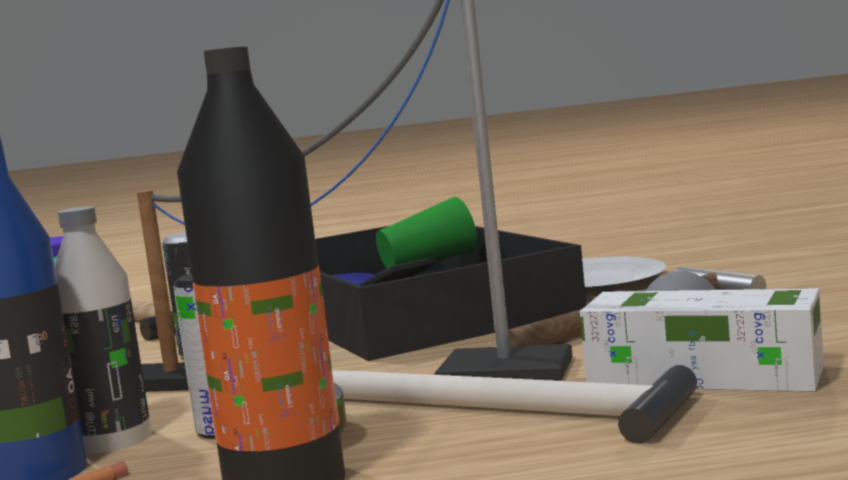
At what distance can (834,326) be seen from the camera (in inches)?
41.52

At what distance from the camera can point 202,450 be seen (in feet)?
2.955

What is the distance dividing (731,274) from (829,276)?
13.5cm

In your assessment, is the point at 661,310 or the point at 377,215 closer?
the point at 661,310

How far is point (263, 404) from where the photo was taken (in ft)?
2.475

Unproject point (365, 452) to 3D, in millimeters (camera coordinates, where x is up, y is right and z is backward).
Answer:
(-162, -45, -852)

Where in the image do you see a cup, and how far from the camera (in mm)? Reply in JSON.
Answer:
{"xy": [429, 234], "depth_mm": 1349}

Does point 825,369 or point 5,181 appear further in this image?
point 825,369

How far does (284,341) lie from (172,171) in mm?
3533

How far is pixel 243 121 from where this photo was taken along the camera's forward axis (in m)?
0.742

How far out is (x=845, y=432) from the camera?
2.566 feet

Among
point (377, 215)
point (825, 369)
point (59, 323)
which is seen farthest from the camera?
point (377, 215)

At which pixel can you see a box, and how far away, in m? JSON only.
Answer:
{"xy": [706, 338], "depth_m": 0.902}

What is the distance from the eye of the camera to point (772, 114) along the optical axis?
3659 millimetres

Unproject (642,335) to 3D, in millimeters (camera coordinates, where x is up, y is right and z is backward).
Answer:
(-79, 181, -924)

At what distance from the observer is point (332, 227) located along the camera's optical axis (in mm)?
2136

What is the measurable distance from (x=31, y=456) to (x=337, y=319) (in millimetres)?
402

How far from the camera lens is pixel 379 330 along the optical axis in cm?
112.1

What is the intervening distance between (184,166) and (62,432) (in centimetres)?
25.8
